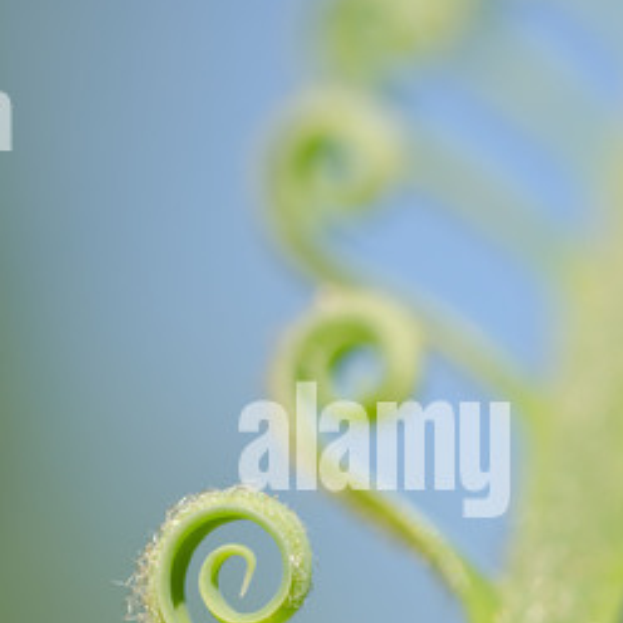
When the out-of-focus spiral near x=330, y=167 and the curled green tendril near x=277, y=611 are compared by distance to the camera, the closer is the curled green tendril.
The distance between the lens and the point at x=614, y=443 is 0.145 metres.
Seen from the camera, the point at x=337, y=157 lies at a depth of 0.169 metres.
